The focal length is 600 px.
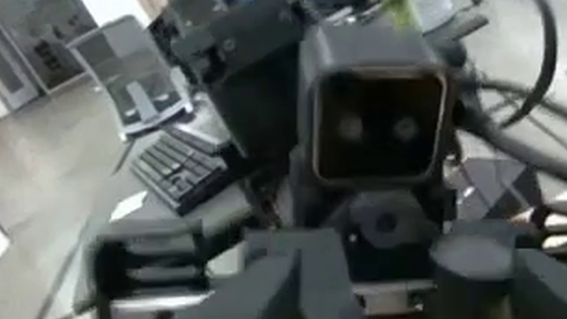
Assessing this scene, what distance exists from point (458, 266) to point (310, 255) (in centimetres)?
6.8

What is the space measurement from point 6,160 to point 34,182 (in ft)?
0.97

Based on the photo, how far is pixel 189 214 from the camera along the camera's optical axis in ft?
3.31

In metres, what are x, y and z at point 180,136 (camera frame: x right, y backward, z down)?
(-0.215, -1.315, -0.049)

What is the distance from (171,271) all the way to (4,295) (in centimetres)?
383.2

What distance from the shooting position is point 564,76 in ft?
9.24

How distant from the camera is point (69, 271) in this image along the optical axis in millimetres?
3459

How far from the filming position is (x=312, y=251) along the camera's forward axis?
0.17 meters

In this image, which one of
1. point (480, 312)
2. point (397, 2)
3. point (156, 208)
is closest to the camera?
point (480, 312)

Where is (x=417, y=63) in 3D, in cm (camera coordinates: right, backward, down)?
(4.2, -18.2, -2.9)

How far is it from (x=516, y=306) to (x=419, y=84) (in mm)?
102

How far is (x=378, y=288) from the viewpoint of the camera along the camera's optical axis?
0.618 ft

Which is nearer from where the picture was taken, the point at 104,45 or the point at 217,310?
the point at 217,310

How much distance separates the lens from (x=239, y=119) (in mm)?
260

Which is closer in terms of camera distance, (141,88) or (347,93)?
(347,93)

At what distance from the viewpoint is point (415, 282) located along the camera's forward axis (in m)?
0.19

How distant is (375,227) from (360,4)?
2.491ft

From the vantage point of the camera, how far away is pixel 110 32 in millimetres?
3794

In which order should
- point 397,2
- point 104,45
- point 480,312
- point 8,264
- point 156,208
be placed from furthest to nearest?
point 8,264
point 104,45
point 156,208
point 397,2
point 480,312

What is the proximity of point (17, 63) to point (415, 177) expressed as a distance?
553.9 centimetres

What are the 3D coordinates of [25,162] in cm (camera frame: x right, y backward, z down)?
(-218.0, -536.7, 2.6)

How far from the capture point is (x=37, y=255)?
3.97m

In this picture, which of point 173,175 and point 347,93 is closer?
point 347,93
